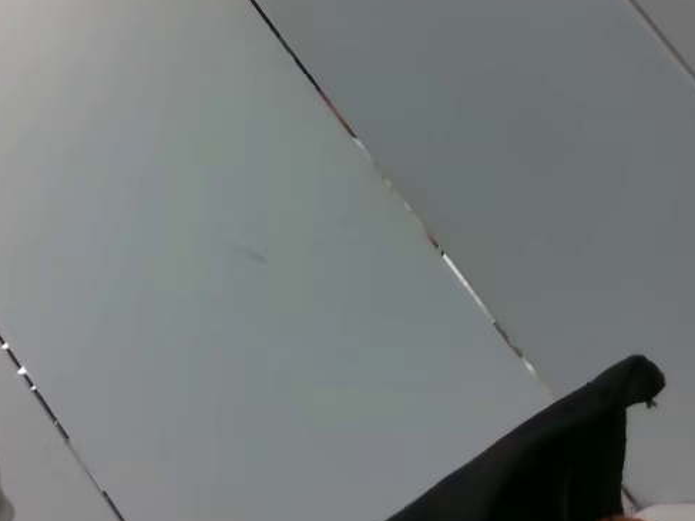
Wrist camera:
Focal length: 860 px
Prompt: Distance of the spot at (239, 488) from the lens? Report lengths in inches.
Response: The depth is 31.9 inches.

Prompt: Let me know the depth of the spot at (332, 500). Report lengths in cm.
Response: About 82.7 centimetres from the camera.

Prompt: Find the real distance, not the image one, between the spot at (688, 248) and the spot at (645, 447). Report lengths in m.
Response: Somewhere around 0.243 metres.

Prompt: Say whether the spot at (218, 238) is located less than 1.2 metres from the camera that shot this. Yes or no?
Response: yes

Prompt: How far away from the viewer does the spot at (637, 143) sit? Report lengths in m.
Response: Around 0.686 metres.

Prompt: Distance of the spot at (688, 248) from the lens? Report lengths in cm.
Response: The camera is 70.8 centimetres from the spot at (688, 248).

